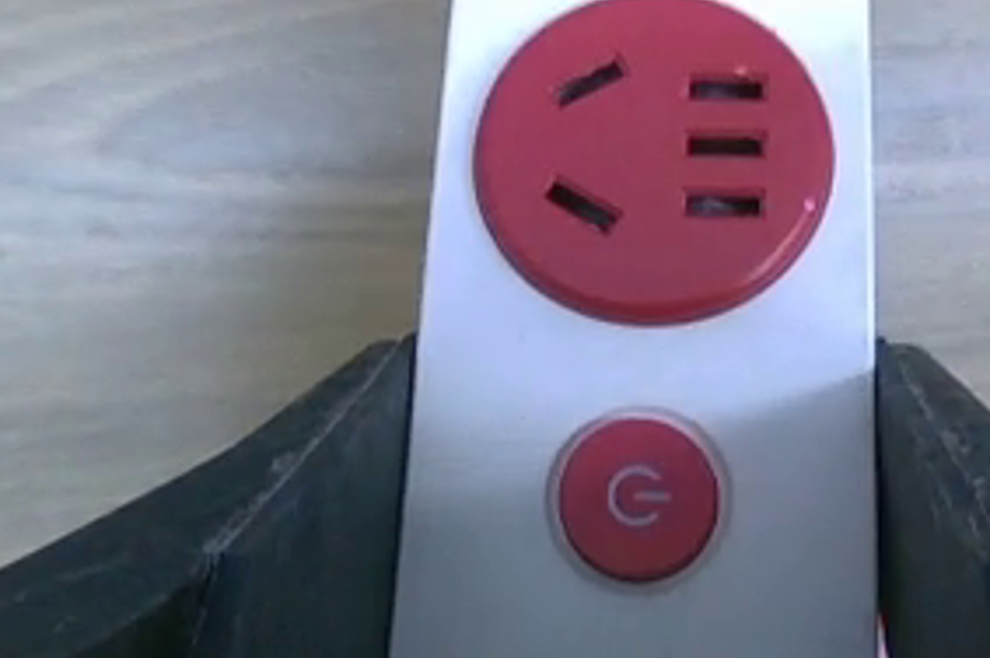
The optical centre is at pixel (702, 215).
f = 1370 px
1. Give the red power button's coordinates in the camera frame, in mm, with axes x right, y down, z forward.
-6, 25, 126
